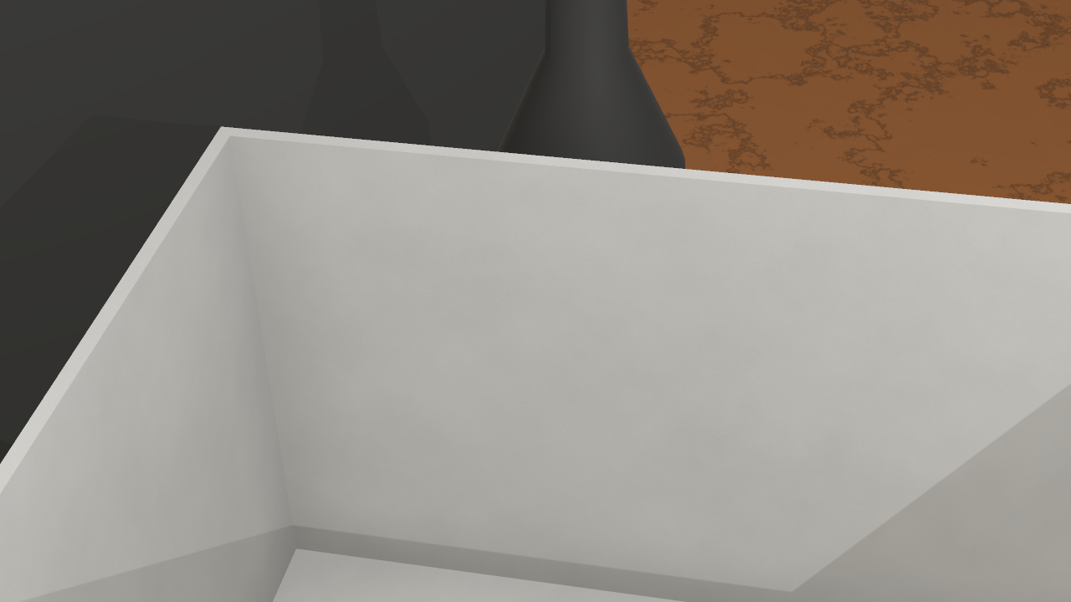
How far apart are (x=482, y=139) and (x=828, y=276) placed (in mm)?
563

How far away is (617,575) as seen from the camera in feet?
2.54

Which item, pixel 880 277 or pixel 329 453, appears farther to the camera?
pixel 329 453

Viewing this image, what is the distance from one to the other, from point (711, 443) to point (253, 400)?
18.5cm

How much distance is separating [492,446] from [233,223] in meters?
0.14

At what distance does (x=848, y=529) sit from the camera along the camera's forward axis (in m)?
0.73

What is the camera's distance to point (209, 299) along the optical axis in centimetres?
67.3

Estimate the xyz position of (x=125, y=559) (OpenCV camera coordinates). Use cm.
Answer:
(-14.0, 8.9, 62.2)

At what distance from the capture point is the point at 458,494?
76.6cm

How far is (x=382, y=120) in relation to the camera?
114.4cm

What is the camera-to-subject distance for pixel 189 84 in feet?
3.48

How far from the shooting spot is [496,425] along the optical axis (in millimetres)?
737

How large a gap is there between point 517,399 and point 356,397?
69 millimetres

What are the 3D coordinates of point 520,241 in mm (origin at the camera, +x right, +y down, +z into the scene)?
(-6, -22, 677)

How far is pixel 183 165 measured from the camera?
1086 millimetres

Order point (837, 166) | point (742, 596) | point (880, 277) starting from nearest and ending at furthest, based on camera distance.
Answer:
point (880, 277) < point (742, 596) < point (837, 166)

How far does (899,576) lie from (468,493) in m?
0.18

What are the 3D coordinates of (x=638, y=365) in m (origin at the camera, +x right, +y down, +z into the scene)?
(0.040, 0.025, 0.702)

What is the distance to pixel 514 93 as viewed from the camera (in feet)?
3.89

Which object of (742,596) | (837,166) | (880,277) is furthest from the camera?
(837,166)

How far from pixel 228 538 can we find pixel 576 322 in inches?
6.46

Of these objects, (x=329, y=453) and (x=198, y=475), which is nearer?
(x=198, y=475)

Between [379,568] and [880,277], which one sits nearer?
[880,277]
